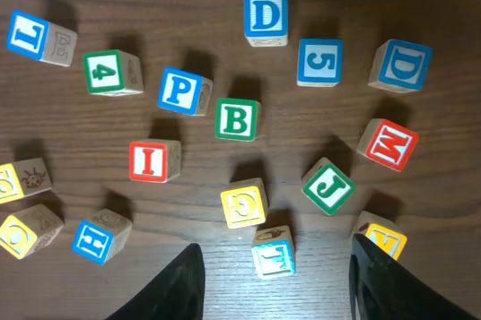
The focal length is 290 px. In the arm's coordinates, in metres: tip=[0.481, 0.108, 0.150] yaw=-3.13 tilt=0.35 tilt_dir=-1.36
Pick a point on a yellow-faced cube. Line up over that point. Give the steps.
Yellow-faced cube: at (245, 200)
Where the gripper would land: (283, 182)
Error right in the image ≈ -0.028 m
Error up in the image ≈ -0.009 m
Image right, in the arm's axes = (cos(yaw), sin(yaw)) = (cos(-3.13), sin(-3.13)) = (-1.000, -0.012)
Image up, in the arm's axes = (-sin(yaw), cos(yaw)) = (0.012, -1.000)
Move = error right × image right + error up × image up = -0.028 × (-1.000, -0.012) + (-0.009) × (0.012, -1.000) = (0.028, 0.009) m
Target = tip + move = (0.481, 0.108) + (0.028, 0.009) = (0.509, 0.117) m
Length of the move = √(0.028² + 0.009²) = 0.029 m
Lined up to begin with (within 0.02 m)? 0.029 ≥ 0.02, so no
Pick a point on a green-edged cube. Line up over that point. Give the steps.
Green-edged cube: at (113, 73)
Where the gripper would land: (283, 182)
Error right in the image ≈ -0.127 m
Error up in the image ≈ 0.087 m
Image right, in the arm's axes = (cos(yaw), sin(yaw)) = (cos(-3.13), sin(-3.13)) = (-1.000, -0.012)
Image up, in the arm's axes = (-sin(yaw), cos(yaw)) = (0.012, -1.000)
Move = error right × image right + error up × image up = -0.127 × (-1.000, -0.012) + 0.087 × (0.012, -1.000) = (0.128, -0.085) m
Target = tip + move = (0.481, 0.108) + (0.128, -0.085) = (0.609, 0.023) m
Length of the move = √(0.128² + (-0.085)²) = 0.154 m
Lined up to begin with (within 0.02 m)? 0.154 ≥ 0.02, so no
